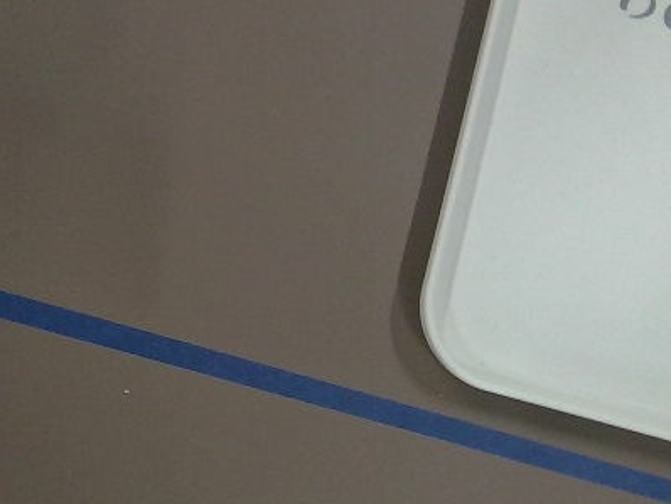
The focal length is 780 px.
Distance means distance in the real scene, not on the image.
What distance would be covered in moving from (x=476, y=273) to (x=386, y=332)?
0.045 metres

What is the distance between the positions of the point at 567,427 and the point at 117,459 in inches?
7.31

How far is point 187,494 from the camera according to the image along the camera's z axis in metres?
0.289

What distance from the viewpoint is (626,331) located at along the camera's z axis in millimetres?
345

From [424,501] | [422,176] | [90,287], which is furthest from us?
[422,176]

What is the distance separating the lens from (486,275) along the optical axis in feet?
1.088

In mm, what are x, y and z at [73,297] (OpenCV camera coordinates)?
(-99, 17, 290)

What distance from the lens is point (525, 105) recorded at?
0.349 meters

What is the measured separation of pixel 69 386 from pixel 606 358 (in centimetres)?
22.1

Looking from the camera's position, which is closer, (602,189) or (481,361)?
(481,361)

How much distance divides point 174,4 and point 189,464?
0.182 meters

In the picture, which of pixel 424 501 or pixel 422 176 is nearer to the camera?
pixel 424 501

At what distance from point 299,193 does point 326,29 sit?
0.230 feet

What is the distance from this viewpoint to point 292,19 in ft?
1.082

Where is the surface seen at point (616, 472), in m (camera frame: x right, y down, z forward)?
(0.118, 0.094, 0.337)

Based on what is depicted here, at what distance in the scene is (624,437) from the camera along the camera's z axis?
13.39 inches

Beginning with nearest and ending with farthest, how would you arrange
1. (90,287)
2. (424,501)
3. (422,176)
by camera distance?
(90,287) → (424,501) → (422,176)

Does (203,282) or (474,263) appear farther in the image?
(474,263)

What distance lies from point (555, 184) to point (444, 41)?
0.253ft

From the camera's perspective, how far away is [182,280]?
0.301 meters

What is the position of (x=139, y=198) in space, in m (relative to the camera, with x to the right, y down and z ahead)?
(-0.076, -0.021, 0.302)

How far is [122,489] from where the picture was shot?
0.929 ft

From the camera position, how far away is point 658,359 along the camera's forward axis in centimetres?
34.7
